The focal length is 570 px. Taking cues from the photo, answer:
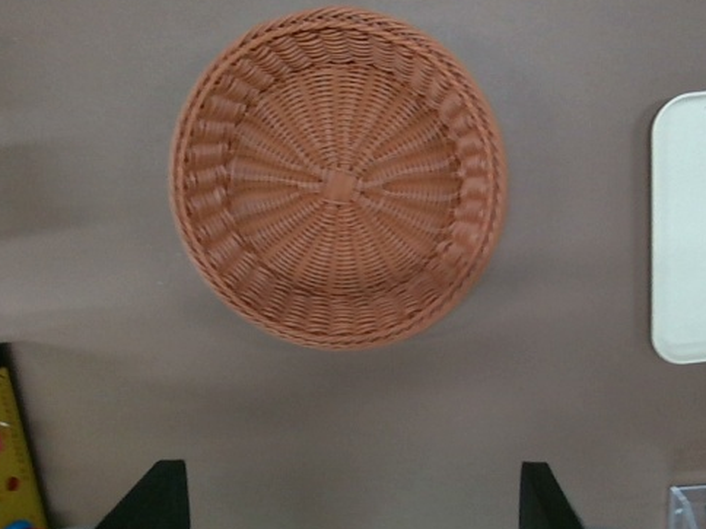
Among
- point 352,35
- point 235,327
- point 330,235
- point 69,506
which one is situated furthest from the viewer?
point 69,506

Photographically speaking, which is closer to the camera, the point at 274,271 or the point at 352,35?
the point at 352,35

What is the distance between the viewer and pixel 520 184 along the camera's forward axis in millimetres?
534

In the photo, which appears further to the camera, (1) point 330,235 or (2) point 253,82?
(1) point 330,235

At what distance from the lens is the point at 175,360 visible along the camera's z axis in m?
0.60

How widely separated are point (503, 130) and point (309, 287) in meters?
0.24

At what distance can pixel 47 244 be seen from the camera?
58.7 cm

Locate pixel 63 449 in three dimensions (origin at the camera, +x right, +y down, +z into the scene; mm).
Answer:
(-313, 202, 632)

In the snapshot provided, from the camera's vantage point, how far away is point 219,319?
0.59m

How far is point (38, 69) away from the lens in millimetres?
553

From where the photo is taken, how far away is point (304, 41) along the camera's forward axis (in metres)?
0.49

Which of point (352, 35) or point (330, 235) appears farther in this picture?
point (330, 235)

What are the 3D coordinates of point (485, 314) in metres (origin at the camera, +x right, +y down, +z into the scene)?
(0.134, 0.050, 0.563)

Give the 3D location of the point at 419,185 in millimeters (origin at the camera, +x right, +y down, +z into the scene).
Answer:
(63, -73, 530)

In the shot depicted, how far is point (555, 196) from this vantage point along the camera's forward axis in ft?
1.75

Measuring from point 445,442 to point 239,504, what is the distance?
240mm

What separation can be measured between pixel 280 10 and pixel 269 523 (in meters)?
0.53

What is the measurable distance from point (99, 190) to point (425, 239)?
12.52 inches

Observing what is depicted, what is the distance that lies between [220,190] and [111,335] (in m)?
0.20

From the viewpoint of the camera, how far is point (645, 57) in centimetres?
50.3

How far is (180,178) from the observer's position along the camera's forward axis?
19.98 inches

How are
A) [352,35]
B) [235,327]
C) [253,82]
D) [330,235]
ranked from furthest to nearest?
1. [235,327]
2. [330,235]
3. [253,82]
4. [352,35]

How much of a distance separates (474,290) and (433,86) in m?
0.20
